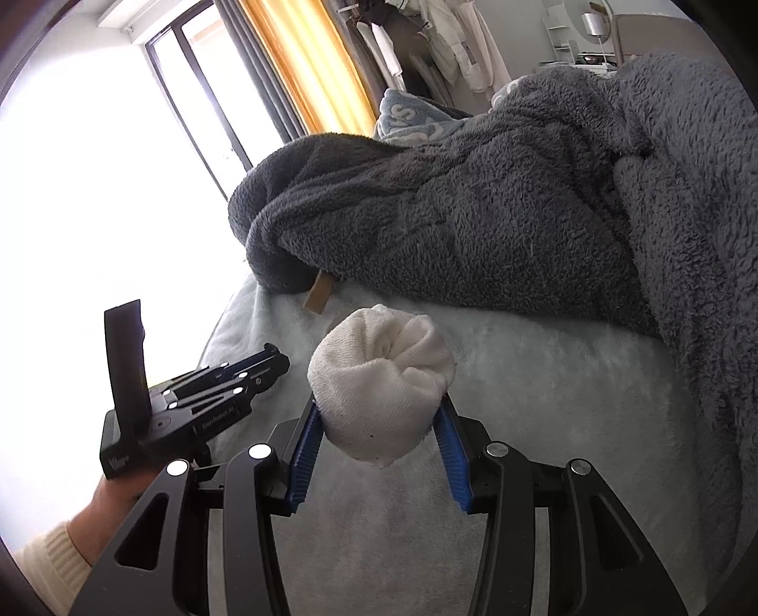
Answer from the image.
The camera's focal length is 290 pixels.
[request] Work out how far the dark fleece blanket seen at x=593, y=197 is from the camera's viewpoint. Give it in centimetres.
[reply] 17.5 centimetres.
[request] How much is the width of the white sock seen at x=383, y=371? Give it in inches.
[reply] Maybe 2.1 inches.
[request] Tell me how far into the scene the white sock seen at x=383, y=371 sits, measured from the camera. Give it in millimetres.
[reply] Maybe 106 millimetres.
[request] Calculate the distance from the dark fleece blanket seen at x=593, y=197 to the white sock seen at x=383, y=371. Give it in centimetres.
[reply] I get 22.3 centimetres.
